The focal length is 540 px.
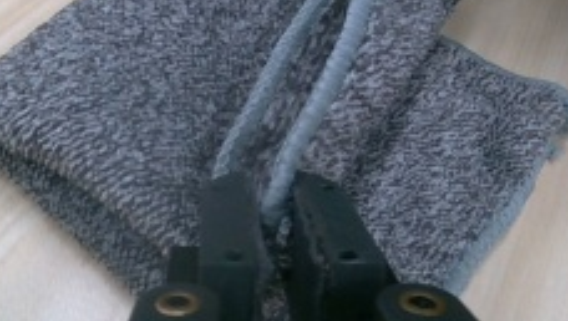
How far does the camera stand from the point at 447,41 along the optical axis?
0.209 meters

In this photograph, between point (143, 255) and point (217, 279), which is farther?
point (143, 255)

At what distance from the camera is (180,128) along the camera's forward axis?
0.117 metres

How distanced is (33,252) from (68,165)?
0.050 m

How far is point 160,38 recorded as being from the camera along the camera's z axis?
13.1 centimetres

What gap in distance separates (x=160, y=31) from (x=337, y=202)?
70 mm

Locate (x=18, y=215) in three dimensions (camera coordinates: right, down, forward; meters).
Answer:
(-0.075, 0.015, 0.145)

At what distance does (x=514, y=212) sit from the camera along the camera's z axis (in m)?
0.172

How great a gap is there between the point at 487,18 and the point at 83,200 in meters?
0.183

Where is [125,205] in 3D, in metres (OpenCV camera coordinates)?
(-0.031, 0.009, 0.102)

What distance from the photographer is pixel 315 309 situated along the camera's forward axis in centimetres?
7.4

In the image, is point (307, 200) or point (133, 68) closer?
point (307, 200)

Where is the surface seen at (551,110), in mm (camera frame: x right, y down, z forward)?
(83, -15, 182)

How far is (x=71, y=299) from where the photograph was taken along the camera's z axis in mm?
137

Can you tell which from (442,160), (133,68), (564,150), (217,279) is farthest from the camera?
(564,150)

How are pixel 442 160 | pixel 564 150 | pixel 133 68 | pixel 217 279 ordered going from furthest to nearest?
1. pixel 564 150
2. pixel 442 160
3. pixel 133 68
4. pixel 217 279

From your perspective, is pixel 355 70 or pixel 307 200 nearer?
pixel 307 200

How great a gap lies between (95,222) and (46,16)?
0.296ft

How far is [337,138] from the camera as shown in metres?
0.115

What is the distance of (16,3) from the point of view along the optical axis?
0.183 meters

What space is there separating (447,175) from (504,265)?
0.038m

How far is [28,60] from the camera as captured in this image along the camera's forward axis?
11.9cm
